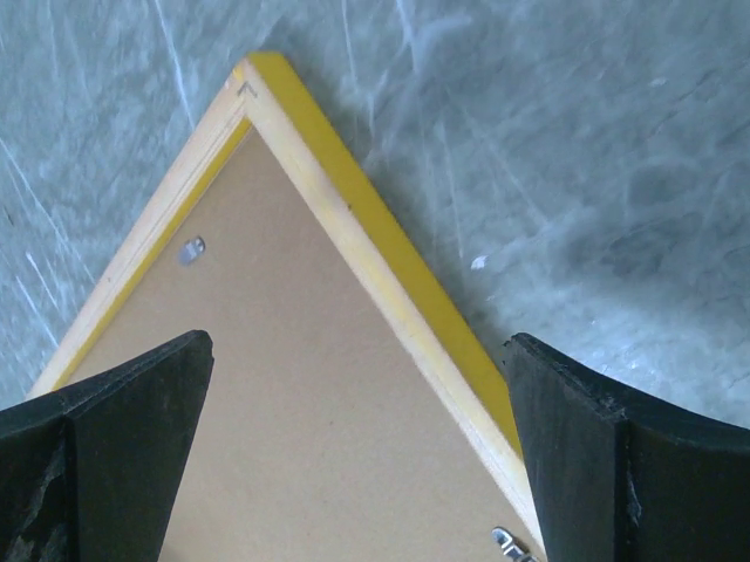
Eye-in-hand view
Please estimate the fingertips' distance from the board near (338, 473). ~13.4 cm
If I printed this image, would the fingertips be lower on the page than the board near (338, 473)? no
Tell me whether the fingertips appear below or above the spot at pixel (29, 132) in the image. below
